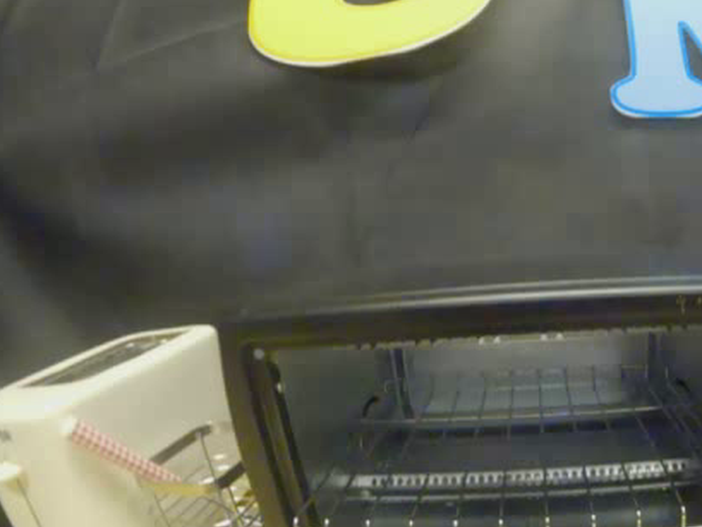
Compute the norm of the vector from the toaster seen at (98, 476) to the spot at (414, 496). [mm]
Roughly 218 millimetres
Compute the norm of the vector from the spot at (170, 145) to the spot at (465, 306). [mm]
Roughly 555 millimetres
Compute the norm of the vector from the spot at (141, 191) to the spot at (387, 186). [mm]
Roughly 321 millimetres
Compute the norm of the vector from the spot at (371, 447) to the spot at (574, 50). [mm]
Roughly 513 millimetres
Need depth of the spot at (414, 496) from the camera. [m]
Roughly 0.341 metres
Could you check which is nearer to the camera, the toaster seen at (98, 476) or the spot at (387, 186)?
The toaster seen at (98, 476)
